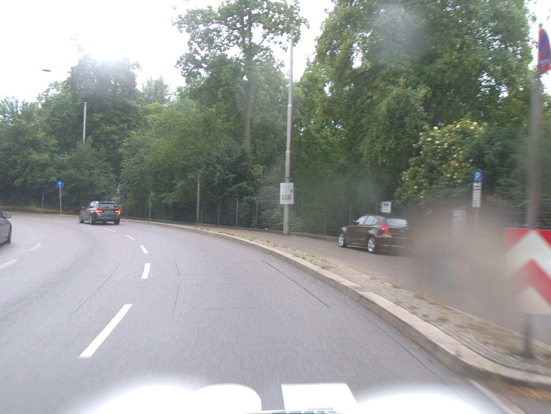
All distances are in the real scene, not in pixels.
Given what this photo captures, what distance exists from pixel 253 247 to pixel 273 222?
1872cm

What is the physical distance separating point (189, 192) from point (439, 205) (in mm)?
26695

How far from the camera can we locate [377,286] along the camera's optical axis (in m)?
9.66

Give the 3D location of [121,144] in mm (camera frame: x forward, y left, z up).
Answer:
(64254, 17710, 6823)

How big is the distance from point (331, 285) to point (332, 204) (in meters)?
23.9

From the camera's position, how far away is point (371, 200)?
2874 cm

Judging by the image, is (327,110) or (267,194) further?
(267,194)

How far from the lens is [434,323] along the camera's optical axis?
6.53 meters

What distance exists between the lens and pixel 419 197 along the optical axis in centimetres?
2354

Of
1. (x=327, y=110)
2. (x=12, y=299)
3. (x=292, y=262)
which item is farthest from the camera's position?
(x=327, y=110)

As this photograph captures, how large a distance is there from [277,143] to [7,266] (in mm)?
34250

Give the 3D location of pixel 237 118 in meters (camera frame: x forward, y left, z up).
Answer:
(50.42, 3.42, 7.59)

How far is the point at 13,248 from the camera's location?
62.1 feet

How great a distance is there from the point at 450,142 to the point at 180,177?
87.2 ft

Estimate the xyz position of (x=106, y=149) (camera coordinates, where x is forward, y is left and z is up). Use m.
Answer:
(63.87, 19.25, 6.24)

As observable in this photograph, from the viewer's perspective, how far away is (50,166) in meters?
60.3

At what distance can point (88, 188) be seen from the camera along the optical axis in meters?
61.5

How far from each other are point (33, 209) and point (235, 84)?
30096mm

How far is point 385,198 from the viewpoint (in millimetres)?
28972

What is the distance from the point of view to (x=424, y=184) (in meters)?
23.6

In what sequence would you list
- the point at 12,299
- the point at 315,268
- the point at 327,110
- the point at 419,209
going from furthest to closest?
the point at 327,110 → the point at 419,209 → the point at 315,268 → the point at 12,299

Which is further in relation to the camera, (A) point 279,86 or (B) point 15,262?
(A) point 279,86

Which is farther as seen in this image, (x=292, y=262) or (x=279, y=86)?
(x=279, y=86)
